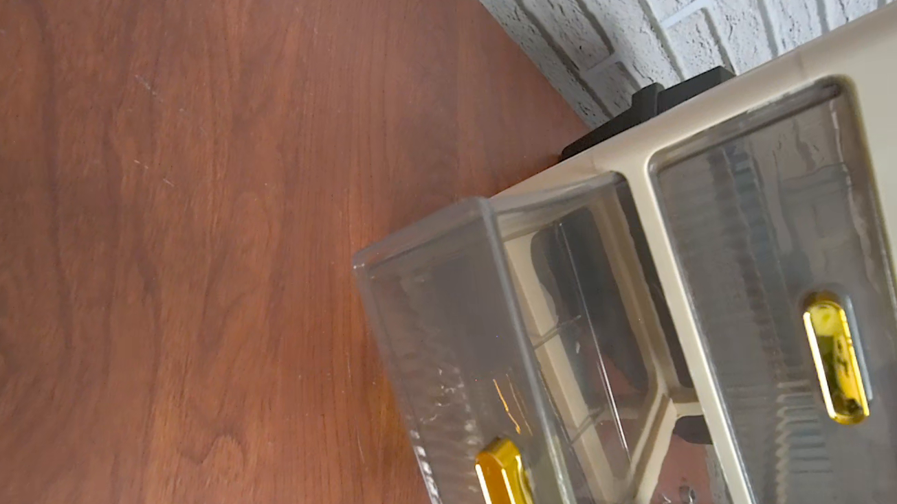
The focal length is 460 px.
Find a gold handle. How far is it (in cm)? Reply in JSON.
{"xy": [824, 314], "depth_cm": 18.5}
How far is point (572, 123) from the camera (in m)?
0.546
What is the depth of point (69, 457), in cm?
16.3
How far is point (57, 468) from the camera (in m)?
0.161
